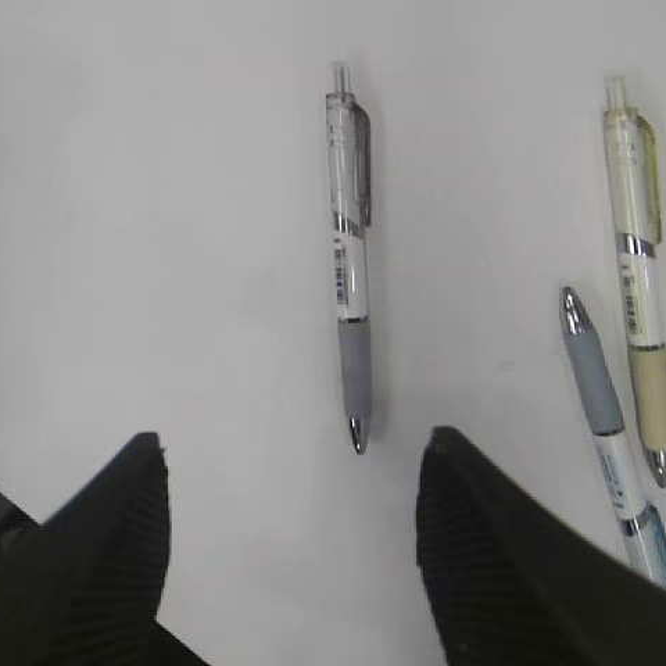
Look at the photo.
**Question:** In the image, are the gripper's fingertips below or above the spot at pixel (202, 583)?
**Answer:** above

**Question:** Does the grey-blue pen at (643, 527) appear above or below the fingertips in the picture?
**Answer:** below

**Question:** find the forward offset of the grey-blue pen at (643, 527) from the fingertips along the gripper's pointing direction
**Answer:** about 3.8 inches

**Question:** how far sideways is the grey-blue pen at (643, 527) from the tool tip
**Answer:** right by 5.3 inches

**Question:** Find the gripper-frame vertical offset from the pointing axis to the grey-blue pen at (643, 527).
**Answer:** down by 4.3 inches

